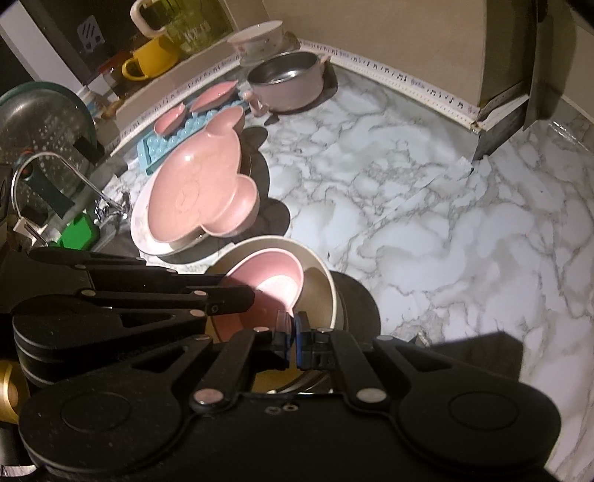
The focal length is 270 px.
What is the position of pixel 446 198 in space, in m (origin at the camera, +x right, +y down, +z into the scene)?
(0.174, -0.060, 0.272)

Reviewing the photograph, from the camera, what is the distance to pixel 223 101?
0.453 metres

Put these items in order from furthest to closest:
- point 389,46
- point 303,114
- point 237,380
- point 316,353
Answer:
point 303,114 → point 389,46 → point 316,353 → point 237,380

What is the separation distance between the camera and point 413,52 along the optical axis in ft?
0.815

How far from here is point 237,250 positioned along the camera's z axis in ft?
0.686

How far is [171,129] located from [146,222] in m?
0.211

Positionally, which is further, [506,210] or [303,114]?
[303,114]

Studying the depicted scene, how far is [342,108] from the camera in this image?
39.4 centimetres

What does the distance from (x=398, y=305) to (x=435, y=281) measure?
0.145ft

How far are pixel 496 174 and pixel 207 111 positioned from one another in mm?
497

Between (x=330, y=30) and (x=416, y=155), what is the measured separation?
26.0 cm

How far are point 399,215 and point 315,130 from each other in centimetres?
19.3

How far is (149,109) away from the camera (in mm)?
480

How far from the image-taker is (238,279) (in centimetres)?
17.7

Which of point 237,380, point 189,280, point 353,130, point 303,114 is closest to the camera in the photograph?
point 237,380

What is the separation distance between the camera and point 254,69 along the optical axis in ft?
1.341

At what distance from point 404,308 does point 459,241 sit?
0.307ft

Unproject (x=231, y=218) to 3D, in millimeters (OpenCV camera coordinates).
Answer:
(-64, -37, 295)

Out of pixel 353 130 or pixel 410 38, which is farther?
pixel 353 130

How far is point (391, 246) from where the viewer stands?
268 millimetres

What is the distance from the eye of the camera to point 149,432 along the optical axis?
4.0 centimetres

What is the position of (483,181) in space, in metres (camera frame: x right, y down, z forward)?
(0.231, -0.085, 0.266)

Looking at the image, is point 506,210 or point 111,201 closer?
point 506,210
